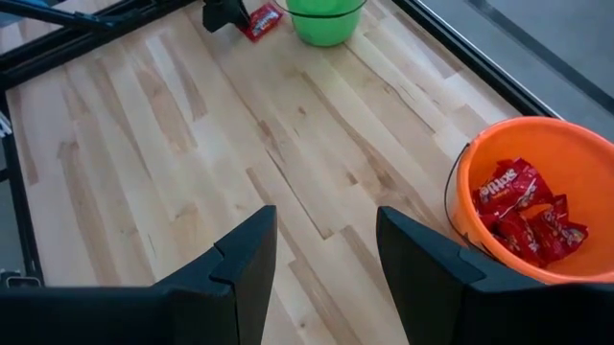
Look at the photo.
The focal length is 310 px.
Operator: Question for the scene: gripper goes 50cm ahead in its facing direction — is the orange bucket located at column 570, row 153 still beyond it? Return a boolean.
Robot: False
Operator: how much to nudge the hand left or right for the orange bucket
I need it in cm.
Robot: Right 27.0cm.
